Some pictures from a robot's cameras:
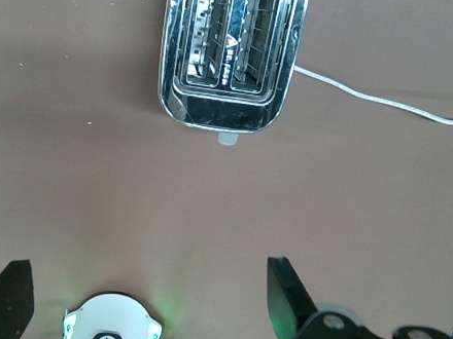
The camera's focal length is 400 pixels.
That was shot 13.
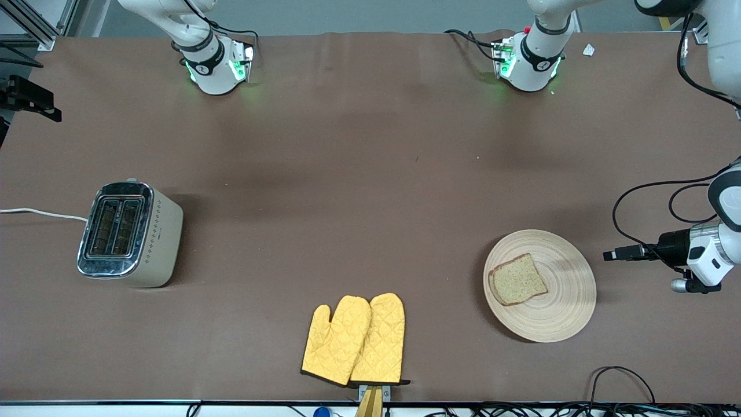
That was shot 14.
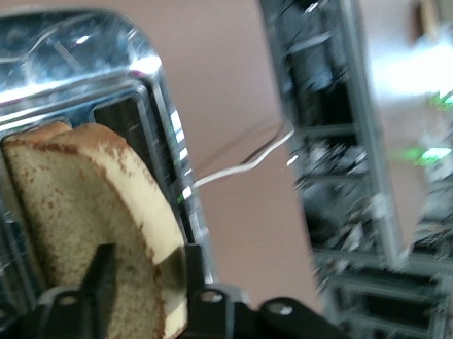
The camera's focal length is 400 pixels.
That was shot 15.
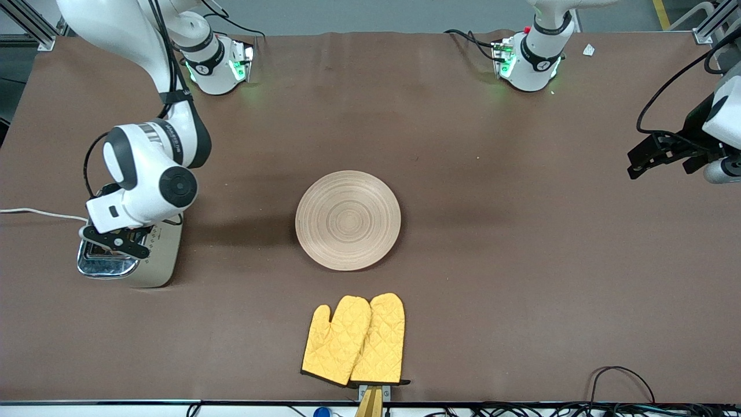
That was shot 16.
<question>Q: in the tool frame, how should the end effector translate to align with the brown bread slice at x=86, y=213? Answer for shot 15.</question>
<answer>25 mm to the left, then 22 mm up</answer>
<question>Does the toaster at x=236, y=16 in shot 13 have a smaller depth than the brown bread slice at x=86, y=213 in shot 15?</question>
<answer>no</answer>
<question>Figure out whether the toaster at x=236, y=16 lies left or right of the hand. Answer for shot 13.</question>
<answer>right</answer>
